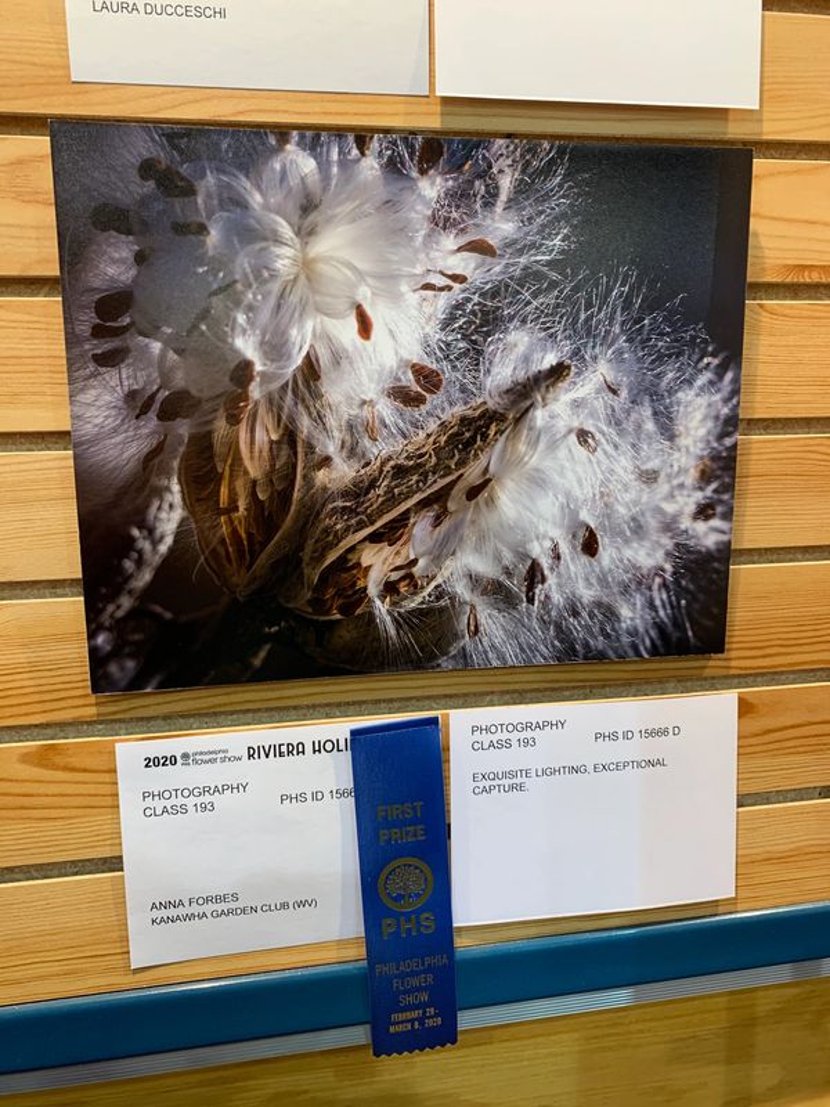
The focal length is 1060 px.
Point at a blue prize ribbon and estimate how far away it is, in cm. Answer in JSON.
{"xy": [406, 884], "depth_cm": 62.6}
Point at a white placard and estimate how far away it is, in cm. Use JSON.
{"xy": [591, 808], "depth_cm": 64.8}
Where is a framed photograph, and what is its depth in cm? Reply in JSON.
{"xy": [396, 400], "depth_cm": 59.6}
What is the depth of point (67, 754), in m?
0.603
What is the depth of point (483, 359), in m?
0.602
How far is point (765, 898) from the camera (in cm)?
67.6
